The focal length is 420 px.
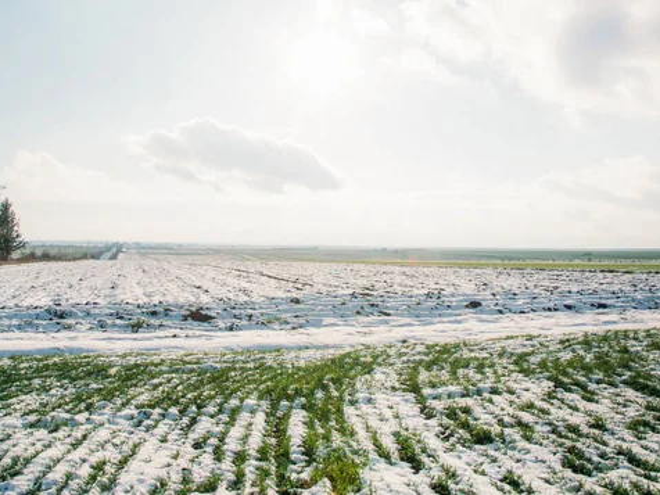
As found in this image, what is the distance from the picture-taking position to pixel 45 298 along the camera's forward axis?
949 inches

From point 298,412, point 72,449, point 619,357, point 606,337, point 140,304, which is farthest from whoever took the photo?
point 140,304

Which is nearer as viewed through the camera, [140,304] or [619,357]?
[619,357]

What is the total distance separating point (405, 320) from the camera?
2105 centimetres

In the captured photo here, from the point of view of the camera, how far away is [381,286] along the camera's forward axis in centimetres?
3301

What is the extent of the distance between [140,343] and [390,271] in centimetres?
3596

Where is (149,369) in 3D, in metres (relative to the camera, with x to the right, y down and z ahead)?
(-4.70, 3.18, 10.97)

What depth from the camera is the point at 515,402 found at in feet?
25.9

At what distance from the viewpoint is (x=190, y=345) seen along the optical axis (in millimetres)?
15564

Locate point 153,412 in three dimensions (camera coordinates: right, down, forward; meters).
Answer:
(-3.24, 3.03, 7.75)

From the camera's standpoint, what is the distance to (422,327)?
19243 millimetres

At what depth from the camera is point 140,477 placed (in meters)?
5.42

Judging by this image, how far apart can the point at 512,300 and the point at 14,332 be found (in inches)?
1006

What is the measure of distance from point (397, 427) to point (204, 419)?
11.0 feet

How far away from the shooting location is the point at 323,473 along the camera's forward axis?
544cm

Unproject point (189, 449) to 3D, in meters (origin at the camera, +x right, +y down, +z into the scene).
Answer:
(-2.07, 2.98, 6.22)

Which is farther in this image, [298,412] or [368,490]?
[298,412]

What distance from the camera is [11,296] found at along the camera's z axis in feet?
81.6

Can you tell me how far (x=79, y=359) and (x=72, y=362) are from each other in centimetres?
47

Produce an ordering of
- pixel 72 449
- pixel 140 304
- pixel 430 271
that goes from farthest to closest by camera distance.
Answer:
pixel 430 271 → pixel 140 304 → pixel 72 449

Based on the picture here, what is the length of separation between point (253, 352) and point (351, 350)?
327cm

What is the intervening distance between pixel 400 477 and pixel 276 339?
11.9 meters
